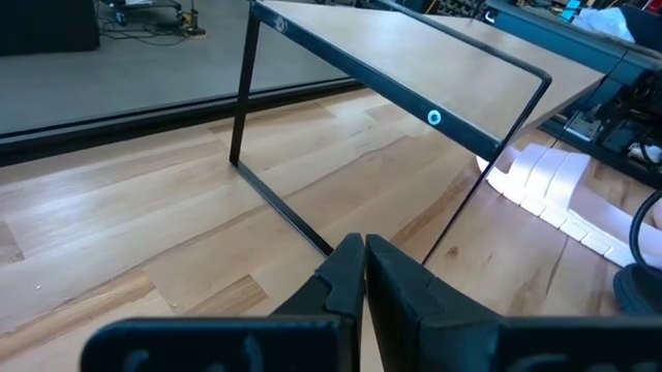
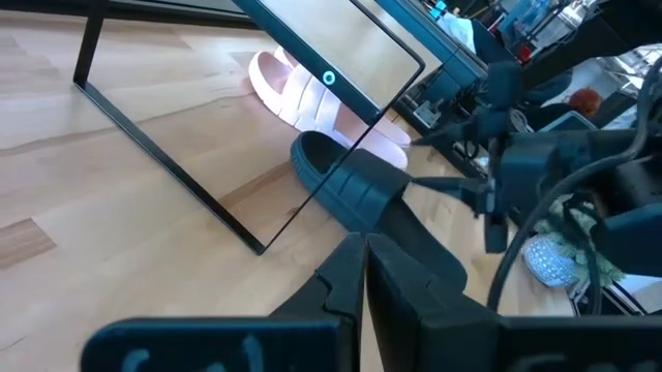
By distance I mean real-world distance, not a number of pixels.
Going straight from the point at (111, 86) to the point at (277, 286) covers 231 mm.
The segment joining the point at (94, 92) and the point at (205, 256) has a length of 177 mm.
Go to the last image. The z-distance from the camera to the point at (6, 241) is 178 mm.
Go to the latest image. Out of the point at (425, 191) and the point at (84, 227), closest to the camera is the point at (84, 227).
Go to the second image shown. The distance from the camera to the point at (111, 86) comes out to 294 mm.
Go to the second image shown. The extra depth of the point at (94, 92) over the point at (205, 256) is 47 mm.
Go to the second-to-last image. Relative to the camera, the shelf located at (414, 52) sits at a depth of 266 mm.
